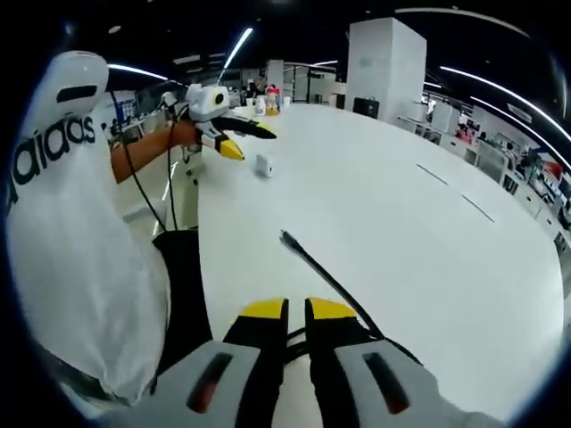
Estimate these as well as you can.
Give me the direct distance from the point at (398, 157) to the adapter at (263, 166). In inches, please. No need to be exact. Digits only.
17
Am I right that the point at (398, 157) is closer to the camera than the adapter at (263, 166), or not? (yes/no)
No
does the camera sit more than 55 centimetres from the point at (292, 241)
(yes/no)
No
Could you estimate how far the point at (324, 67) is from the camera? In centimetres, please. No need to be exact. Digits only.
512
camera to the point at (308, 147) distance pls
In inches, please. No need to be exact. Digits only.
20
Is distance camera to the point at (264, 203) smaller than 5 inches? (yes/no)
No
